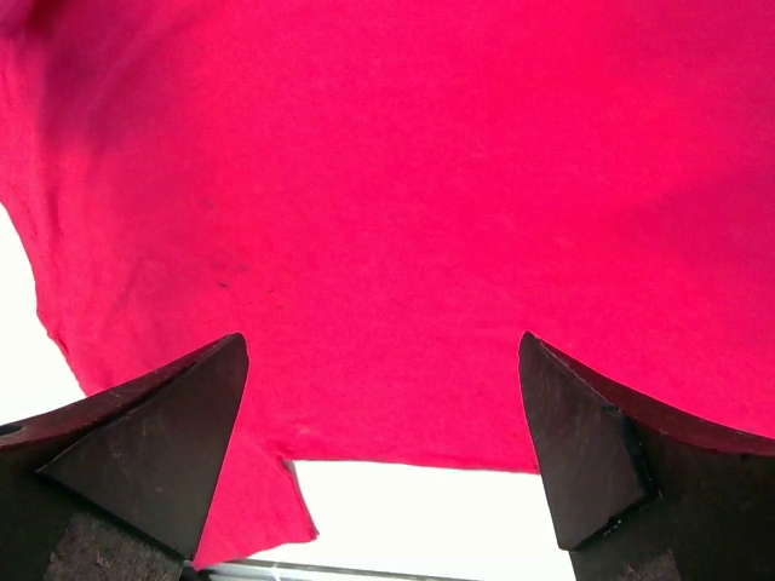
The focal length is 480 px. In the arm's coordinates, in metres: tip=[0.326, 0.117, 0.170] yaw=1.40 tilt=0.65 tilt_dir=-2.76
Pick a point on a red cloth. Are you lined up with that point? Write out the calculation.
Red cloth: at (378, 188)
Spot straight below the gripper: (488, 240)
Offset right in the picture ≈ -0.072 m
Offset up in the picture ≈ 0.027 m
Picture right, in the arm's axes = (cos(yaw), sin(yaw)) = (cos(1.40), sin(1.40)) = (0.170, 0.985)
Picture up, in the arm's axes = (-sin(yaw), cos(yaw)) = (-0.985, 0.170)
Move = offset right · picture right + offset up · picture up = -0.072 · (0.170, 0.985) + 0.027 · (-0.985, 0.170) = (-0.039, -0.066) m
New position = tip + move = (0.326, 0.117) + (-0.039, -0.066) = (0.287, 0.051) m
Distance to move = √((-0.039)² + (-0.066)²) = 0.077 m
Lined up (within 0.02 m)? 0.077 ≥ 0.02, so no
